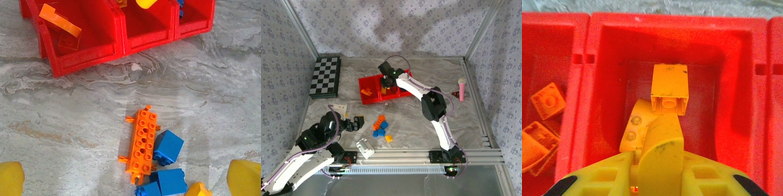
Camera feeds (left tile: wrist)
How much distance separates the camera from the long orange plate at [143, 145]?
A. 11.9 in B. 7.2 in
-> A
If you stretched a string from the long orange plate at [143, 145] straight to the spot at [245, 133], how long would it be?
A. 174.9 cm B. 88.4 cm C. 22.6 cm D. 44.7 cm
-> C
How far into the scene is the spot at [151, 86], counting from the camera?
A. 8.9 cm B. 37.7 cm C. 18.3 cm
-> B
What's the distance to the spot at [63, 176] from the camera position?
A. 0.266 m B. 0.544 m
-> A
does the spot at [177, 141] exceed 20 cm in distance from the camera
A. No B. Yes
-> B
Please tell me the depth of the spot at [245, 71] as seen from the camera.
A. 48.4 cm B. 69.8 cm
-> A
